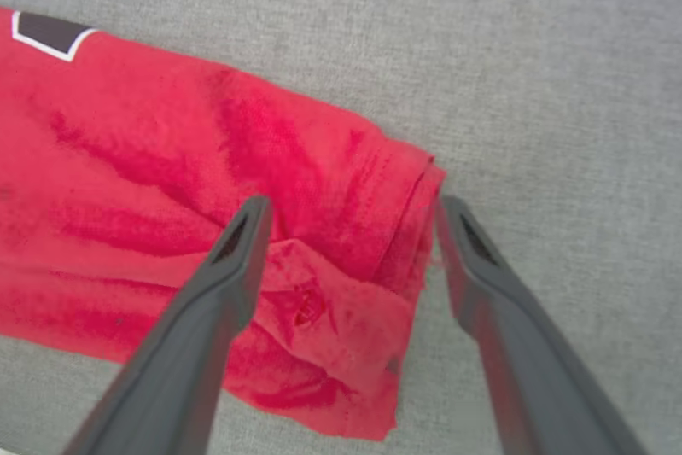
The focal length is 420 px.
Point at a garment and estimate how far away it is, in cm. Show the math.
Pixel: (38, 154)
Endpoints: (59, 347), (145, 45)
Span in pixels = sqrt((145 - 59)^2 + (347 - 45)^2) = 314 px
Real span: about 12.8 cm
Distance = focal length * real span / span in pixels = 420 * 12.8 / 314 = 17.1 cm
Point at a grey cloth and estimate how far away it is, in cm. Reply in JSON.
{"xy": [611, 37], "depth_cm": 16.7}
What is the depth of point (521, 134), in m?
0.164
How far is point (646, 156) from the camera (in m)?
0.161
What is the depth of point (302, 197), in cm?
15.6
